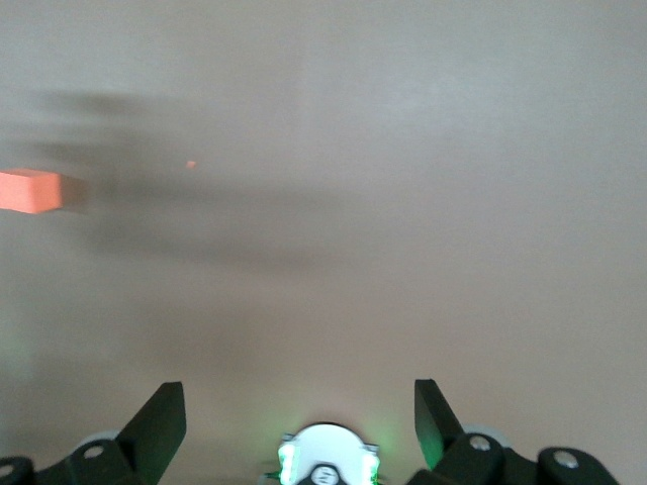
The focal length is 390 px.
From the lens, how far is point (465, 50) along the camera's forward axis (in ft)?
1.880

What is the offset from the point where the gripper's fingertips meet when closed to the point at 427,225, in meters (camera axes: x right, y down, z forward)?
(0.178, -0.090, 0.484)

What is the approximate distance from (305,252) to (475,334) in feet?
1.105

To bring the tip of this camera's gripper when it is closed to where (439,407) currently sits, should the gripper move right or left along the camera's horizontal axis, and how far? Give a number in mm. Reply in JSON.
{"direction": "right", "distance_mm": 47}

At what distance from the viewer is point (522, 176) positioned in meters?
0.616

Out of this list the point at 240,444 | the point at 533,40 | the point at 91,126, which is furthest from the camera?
the point at 240,444

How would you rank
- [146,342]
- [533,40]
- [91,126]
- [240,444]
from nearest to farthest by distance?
1. [533,40]
2. [91,126]
3. [146,342]
4. [240,444]

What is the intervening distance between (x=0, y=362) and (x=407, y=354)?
80.4 cm

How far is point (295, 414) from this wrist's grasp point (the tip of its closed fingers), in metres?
0.662

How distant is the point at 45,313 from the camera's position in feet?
2.419

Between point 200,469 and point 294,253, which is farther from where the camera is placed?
point 200,469

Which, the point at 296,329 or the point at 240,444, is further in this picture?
the point at 240,444

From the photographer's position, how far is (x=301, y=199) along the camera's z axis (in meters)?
0.647

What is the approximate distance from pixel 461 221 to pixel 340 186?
208mm

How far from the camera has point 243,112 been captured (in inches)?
24.15

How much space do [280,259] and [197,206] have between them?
16.5 centimetres

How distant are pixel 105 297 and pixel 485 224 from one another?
2.254ft

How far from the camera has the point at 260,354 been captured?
0.732 meters

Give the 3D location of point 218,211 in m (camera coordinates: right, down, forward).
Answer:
(-0.181, -0.055, 0.660)

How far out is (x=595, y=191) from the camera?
0.613 meters

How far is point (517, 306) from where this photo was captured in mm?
675

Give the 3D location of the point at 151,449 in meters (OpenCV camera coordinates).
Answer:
(-0.054, 0.064, 0.121)

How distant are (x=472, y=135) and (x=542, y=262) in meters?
0.244

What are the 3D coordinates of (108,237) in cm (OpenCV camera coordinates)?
(-38.3, -1.1, 68.4)

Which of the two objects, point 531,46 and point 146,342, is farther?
point 146,342

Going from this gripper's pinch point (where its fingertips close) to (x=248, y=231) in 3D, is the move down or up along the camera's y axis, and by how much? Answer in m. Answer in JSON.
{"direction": "up", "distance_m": 0.081}

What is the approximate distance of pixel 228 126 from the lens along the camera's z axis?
620mm
